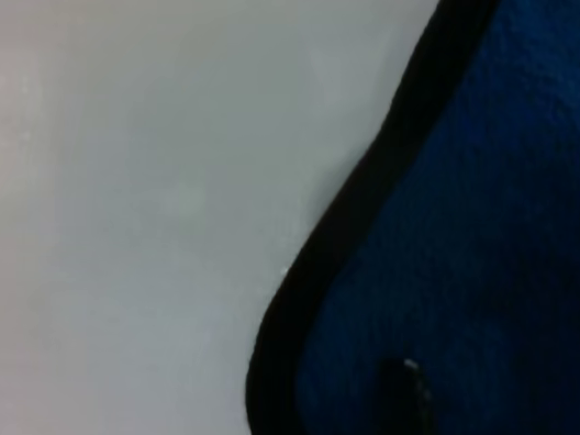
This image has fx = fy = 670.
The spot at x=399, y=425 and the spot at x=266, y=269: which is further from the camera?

the spot at x=266, y=269

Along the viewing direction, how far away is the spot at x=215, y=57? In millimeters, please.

about 137 mm

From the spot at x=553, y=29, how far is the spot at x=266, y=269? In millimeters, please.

about 74 mm

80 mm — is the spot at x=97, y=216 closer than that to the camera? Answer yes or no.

no

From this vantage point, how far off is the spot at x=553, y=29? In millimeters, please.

about 133 mm

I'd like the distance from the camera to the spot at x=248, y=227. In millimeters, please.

about 135 mm

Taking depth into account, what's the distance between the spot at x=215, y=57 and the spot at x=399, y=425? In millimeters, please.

about 80 mm

